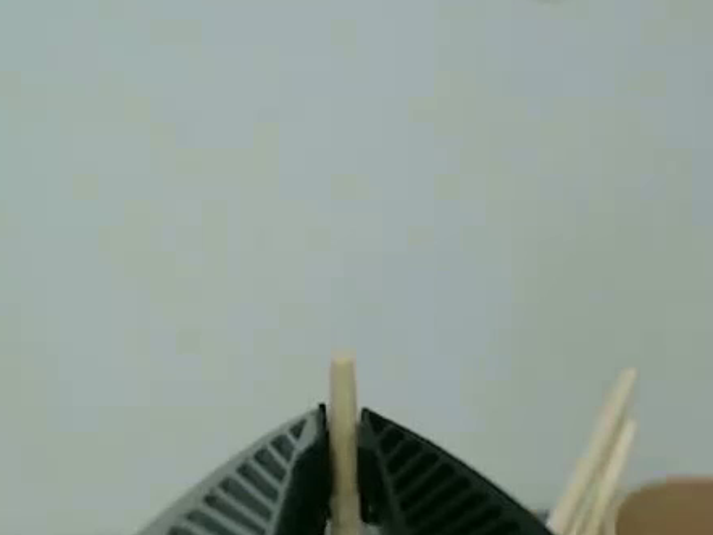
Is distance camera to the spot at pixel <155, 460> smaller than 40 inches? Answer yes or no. yes
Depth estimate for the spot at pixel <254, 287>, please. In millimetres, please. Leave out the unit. 429
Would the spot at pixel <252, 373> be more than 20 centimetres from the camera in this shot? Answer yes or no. yes
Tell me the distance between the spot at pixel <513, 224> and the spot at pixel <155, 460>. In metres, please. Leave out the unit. 0.262
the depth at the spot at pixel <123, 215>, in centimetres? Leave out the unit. 40.6
